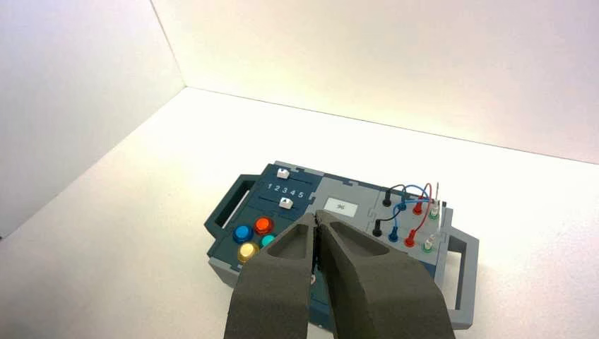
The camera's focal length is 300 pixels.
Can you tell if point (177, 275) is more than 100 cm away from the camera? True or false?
false
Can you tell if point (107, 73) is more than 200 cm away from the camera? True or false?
false
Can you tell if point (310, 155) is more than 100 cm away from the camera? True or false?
false
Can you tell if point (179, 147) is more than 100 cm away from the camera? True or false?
false
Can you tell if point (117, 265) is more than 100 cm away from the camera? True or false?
false
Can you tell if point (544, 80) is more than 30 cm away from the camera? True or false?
true
